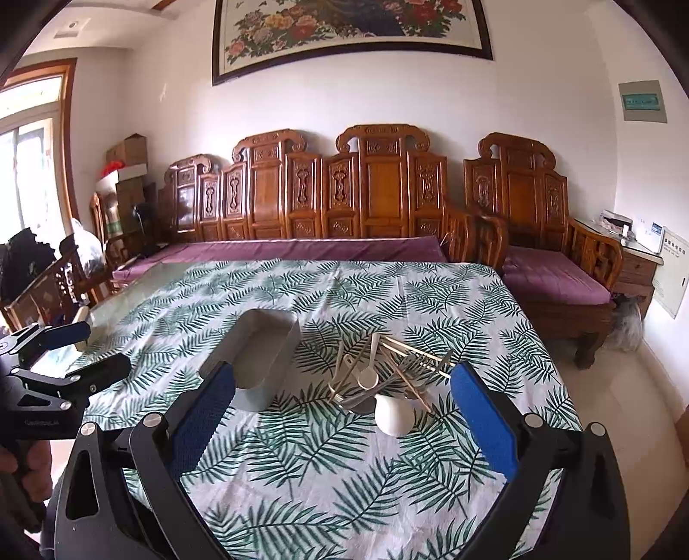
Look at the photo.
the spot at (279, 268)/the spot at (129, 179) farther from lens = The spot at (129, 179).
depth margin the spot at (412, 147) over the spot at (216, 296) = 0.6 metres.
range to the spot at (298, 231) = 1.5 metres.
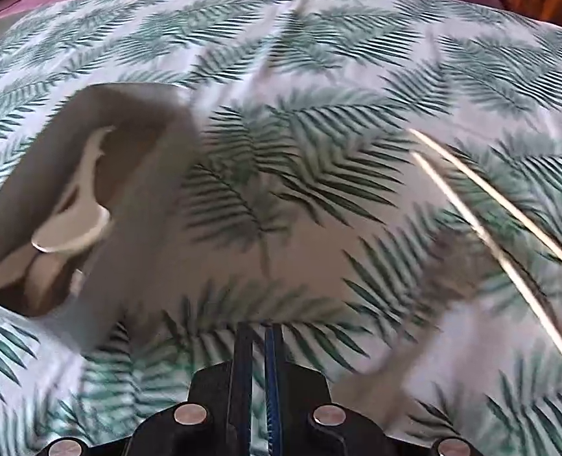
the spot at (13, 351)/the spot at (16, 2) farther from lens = The spot at (16, 2).
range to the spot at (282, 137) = 0.3 metres.
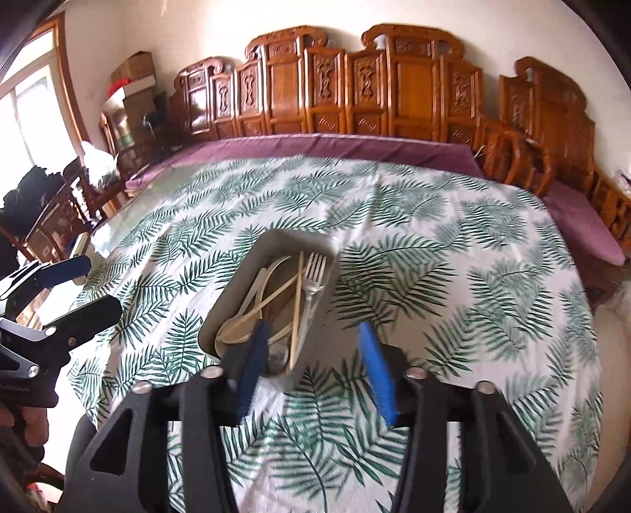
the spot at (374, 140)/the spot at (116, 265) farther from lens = The spot at (374, 140).
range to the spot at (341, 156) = 0.9 metres.
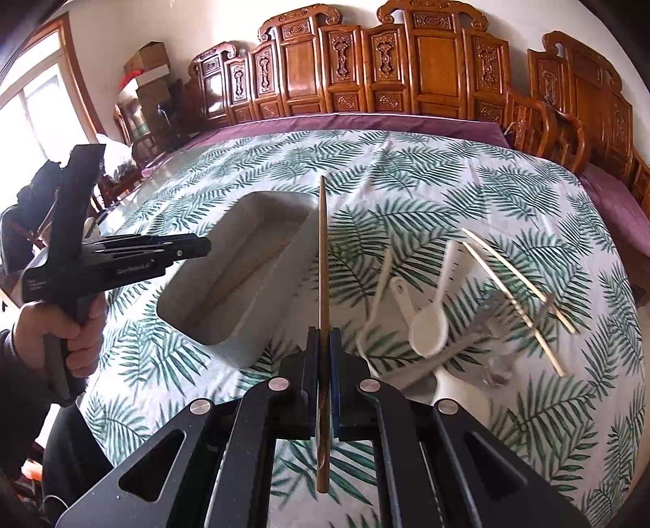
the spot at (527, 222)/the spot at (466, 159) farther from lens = The spot at (466, 159).
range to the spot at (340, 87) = 1.0 metres.
